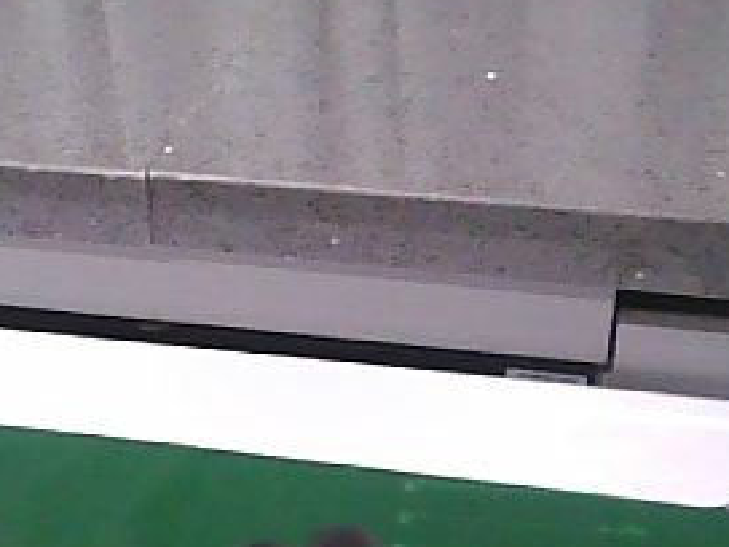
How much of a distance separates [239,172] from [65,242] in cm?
9.6

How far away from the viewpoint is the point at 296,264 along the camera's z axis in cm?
62.4

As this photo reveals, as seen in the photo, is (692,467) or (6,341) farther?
(6,341)

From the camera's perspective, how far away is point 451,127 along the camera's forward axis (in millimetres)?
658

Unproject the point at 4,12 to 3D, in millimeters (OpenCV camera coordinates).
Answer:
(-224, -162, 810)

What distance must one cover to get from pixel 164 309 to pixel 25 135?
110 mm

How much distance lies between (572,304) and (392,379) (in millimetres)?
92

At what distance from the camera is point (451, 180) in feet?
1.985

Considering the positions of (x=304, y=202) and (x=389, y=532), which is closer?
(x=389, y=532)

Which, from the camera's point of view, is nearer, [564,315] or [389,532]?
[389,532]

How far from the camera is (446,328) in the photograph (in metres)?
0.634

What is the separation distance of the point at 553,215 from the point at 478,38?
0.223 meters

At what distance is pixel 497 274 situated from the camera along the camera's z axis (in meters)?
0.604

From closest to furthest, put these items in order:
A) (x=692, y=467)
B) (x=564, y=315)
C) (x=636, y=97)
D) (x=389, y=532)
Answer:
(x=389, y=532)
(x=692, y=467)
(x=564, y=315)
(x=636, y=97)

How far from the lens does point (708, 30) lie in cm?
79.3

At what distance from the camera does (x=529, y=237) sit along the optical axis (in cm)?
59.1

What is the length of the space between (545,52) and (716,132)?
13.7cm

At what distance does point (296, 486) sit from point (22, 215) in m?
0.247

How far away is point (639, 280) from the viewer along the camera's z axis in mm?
593

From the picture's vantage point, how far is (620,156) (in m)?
0.632

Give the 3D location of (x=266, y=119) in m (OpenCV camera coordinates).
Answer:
(-0.050, -0.078, 0.664)

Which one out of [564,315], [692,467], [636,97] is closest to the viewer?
[692,467]

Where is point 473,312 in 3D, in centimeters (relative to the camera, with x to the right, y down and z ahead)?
(5.2, 1.9, 62.7)
